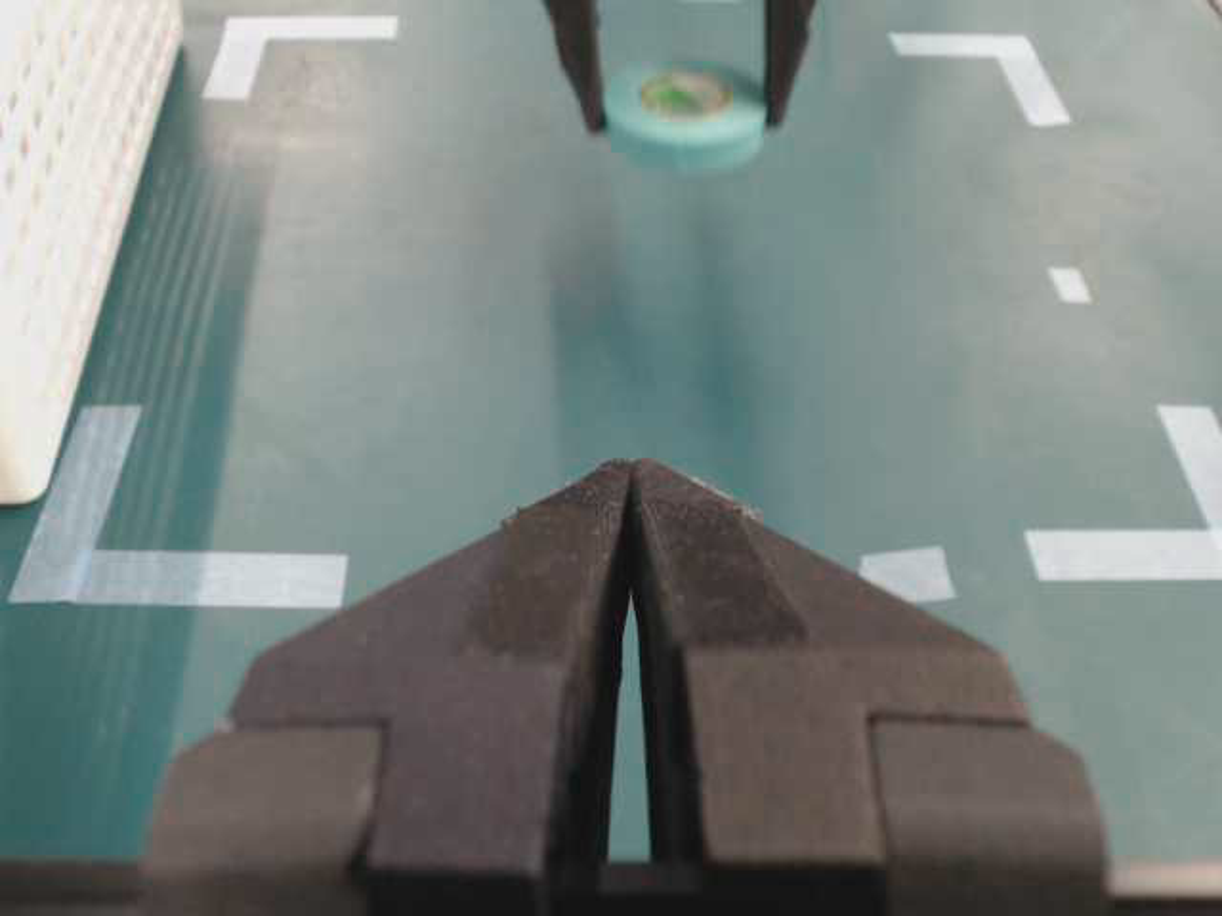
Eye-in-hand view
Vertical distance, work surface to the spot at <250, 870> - 8.1 in
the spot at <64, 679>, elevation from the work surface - 0.0 in
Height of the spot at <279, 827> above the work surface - 8.2 in
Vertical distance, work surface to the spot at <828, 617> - 7.8 in
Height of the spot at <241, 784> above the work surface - 8.1 in
